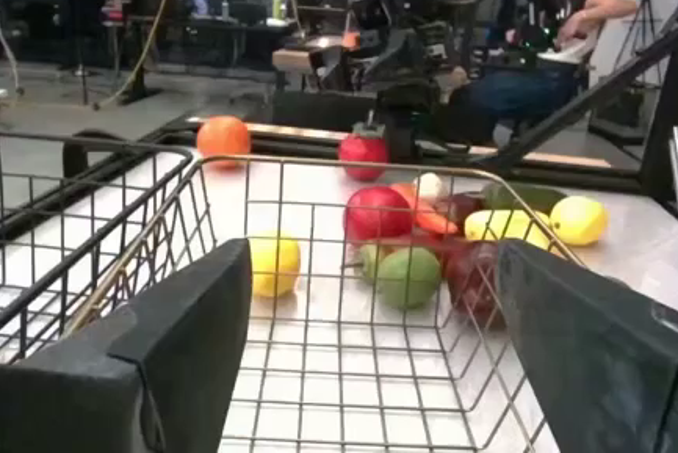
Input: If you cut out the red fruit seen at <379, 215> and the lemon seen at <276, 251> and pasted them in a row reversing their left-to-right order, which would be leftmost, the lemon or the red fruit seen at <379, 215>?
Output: the red fruit
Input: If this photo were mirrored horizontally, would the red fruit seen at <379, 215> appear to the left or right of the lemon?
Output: left
